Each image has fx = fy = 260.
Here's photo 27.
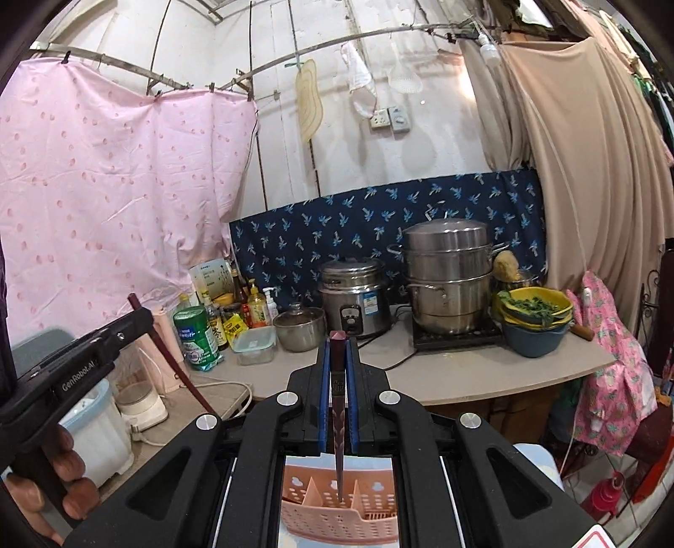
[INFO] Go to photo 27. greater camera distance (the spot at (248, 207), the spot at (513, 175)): spot at (248, 207)
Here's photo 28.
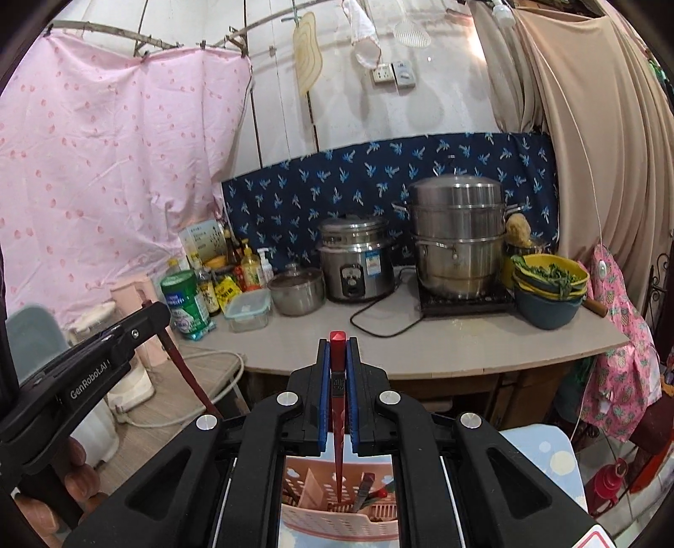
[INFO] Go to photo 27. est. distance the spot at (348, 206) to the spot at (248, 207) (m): 0.559
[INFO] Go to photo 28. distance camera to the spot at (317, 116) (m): 0.977
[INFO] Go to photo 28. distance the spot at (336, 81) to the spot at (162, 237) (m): 0.969
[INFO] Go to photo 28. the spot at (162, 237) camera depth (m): 0.802
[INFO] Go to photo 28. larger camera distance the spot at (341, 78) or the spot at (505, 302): spot at (341, 78)
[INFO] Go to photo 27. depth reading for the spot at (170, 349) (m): 0.600
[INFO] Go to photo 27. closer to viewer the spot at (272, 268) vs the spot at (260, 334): spot at (260, 334)
